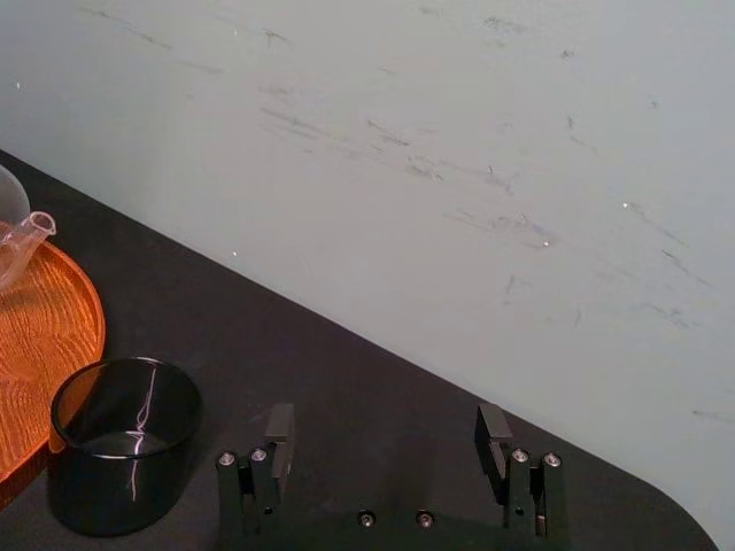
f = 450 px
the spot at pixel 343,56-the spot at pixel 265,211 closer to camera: the spot at pixel 343,56
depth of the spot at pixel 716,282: 33.5 cm
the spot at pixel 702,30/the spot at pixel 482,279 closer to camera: the spot at pixel 702,30
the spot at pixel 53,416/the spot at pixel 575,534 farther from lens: the spot at pixel 575,534
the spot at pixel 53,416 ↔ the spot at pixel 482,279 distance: 31.1 cm
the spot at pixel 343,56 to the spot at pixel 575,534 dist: 40.2 cm
